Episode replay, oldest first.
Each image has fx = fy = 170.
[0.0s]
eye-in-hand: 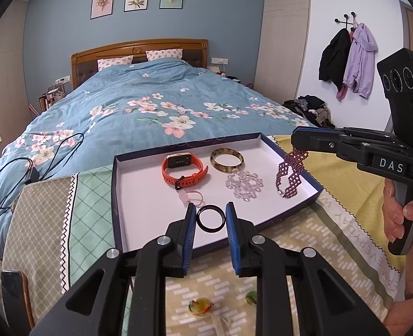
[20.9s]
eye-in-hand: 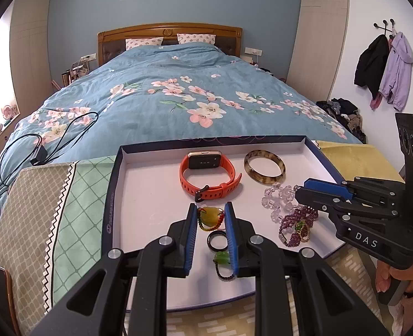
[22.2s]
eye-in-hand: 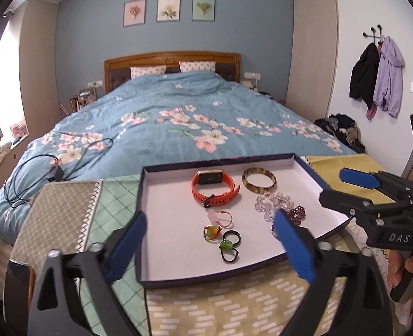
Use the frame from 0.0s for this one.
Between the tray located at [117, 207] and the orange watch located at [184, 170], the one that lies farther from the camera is the orange watch.
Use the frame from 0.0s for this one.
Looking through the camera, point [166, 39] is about 1.6 m away.
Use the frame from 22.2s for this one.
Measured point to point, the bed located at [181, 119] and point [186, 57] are 1.6 m apart.
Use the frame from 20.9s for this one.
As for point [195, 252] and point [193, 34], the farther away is point [193, 34].
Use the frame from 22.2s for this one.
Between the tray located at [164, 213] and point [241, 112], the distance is 0.9 m.
